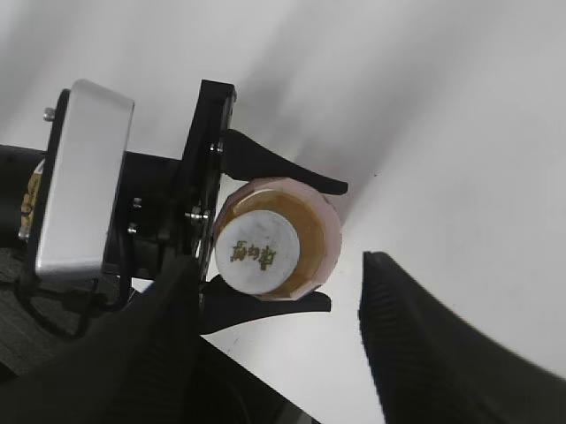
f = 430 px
> Measure the gap from the fingertips to the cap near 258,252.
40 mm, roughly.
